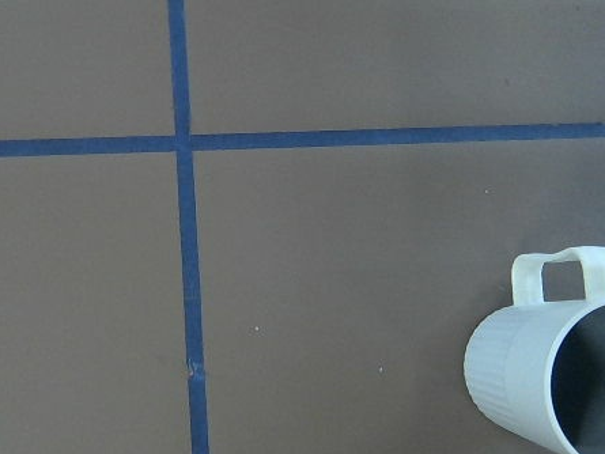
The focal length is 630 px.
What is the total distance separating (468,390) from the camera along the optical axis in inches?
15.16

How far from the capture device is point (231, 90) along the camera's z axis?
1.262 ft

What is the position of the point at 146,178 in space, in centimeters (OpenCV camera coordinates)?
(-9.2, -2.9, 37.0)

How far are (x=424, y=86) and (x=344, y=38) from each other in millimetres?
58

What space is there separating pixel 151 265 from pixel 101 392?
7.8 cm

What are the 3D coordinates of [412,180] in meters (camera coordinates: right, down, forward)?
(0.067, -0.029, 0.396)

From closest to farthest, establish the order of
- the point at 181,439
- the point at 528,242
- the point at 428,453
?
the point at 181,439 < the point at 428,453 < the point at 528,242

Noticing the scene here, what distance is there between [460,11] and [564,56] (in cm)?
7.4

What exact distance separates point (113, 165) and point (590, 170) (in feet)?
0.975

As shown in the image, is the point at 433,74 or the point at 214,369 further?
the point at 433,74

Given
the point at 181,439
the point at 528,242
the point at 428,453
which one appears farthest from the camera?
the point at 528,242

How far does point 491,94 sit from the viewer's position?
16.19 inches

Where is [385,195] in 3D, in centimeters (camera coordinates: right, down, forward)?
(5.0, -1.9, 39.2)

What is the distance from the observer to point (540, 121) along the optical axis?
16.31 inches

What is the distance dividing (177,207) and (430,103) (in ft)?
0.556

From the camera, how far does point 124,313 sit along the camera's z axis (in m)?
0.358

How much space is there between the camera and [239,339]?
1.205ft

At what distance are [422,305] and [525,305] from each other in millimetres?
58

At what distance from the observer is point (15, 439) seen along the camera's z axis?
1.113 feet

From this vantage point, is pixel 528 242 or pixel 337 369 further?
pixel 528 242

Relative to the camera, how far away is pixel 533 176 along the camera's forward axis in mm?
409

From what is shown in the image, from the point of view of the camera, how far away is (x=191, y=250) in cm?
36.9

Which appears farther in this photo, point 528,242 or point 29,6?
point 528,242
